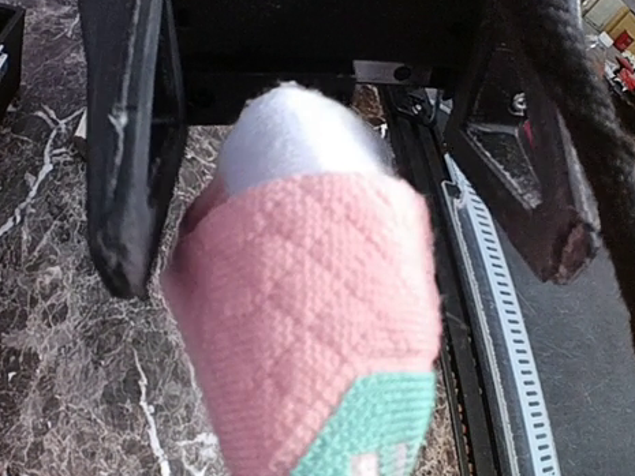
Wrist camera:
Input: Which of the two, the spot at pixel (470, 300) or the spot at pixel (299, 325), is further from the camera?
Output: the spot at pixel (470, 300)
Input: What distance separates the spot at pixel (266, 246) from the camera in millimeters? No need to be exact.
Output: 67 mm
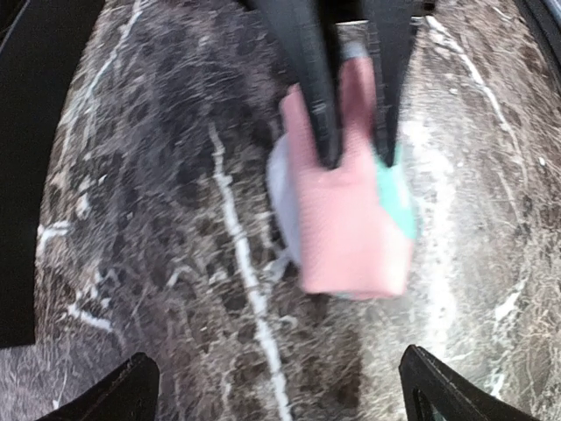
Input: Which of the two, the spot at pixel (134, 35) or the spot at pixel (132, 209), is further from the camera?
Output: the spot at pixel (134, 35)
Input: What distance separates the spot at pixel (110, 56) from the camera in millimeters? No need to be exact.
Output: 195 mm
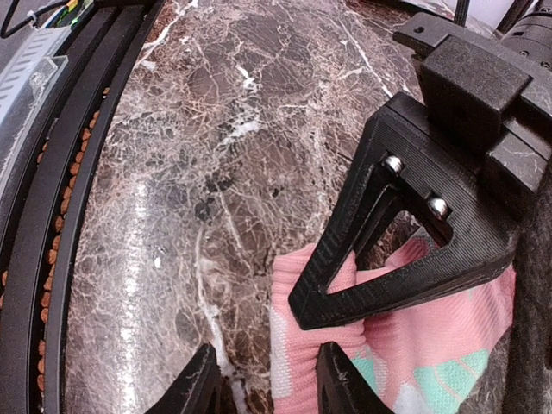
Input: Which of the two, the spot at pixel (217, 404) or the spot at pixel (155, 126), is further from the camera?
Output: the spot at pixel (155, 126)
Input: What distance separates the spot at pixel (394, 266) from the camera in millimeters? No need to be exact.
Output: 136 mm
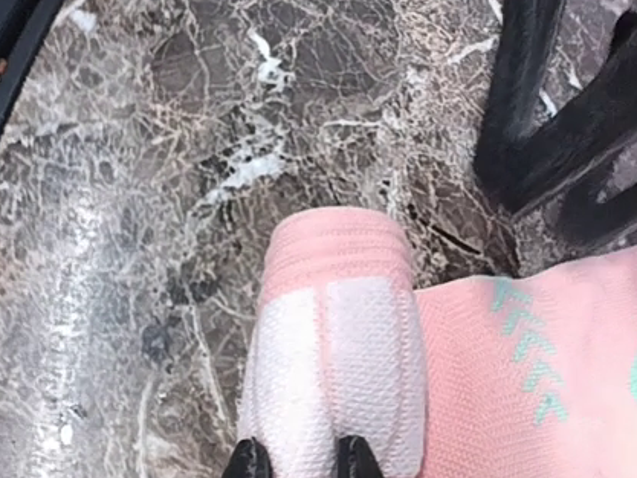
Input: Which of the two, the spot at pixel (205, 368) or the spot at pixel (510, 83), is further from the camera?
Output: the spot at pixel (205, 368)
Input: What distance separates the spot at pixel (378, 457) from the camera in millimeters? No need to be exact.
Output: 93 mm
